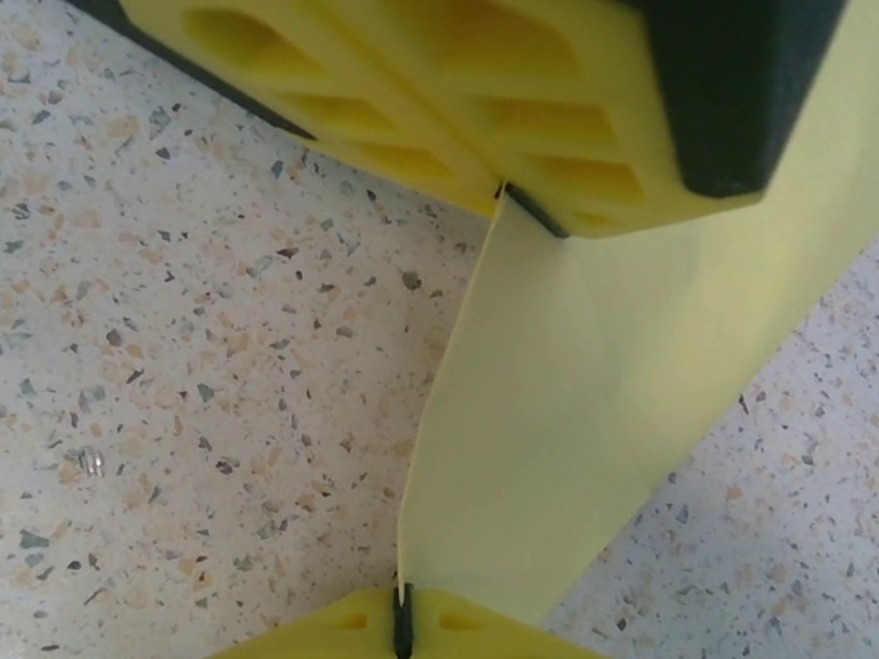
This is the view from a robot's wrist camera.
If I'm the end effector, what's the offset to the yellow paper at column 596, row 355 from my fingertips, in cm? Relative to the jaws and in their own frame, the yellow paper is 3.3 cm right, 3.0 cm up and 3.1 cm forward.
